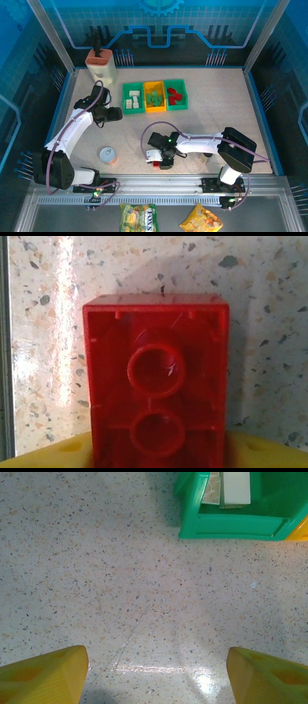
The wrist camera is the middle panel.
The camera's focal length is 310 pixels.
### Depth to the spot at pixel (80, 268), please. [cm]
The spot at pixel (80, 268) sits 8.7 cm from the camera.

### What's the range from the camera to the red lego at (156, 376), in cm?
The image puts the red lego at (156, 376) at a depth of 7.6 cm.

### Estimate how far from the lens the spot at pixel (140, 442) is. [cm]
The image puts the spot at pixel (140, 442) at a depth of 7.8 cm.

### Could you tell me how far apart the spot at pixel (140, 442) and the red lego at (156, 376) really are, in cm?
The spot at pixel (140, 442) and the red lego at (156, 376) sit about 1.7 cm from each other.

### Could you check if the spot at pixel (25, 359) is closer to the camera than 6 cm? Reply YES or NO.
NO

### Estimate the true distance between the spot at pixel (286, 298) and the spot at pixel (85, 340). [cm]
From the spot at pixel (286, 298) to the spot at pixel (85, 340) it is 5.6 cm.

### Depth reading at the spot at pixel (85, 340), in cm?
The spot at pixel (85, 340) lies at roughly 7.0 cm from the camera.

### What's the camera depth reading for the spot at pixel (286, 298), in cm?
Measured from the camera, the spot at pixel (286, 298) is 8.5 cm away.

